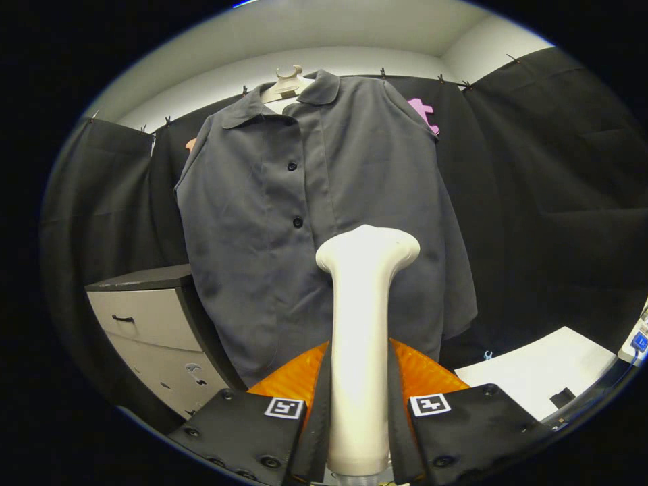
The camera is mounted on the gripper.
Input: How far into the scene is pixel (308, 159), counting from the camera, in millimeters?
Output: around 320 millimeters
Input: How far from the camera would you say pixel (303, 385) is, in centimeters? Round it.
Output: around 9 centimeters
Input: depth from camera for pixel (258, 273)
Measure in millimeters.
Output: around 325 millimeters
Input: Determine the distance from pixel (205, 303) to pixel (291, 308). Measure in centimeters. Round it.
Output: around 15 centimeters
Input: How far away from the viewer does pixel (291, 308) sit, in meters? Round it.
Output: around 0.31 meters
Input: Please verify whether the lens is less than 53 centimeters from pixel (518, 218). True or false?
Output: false
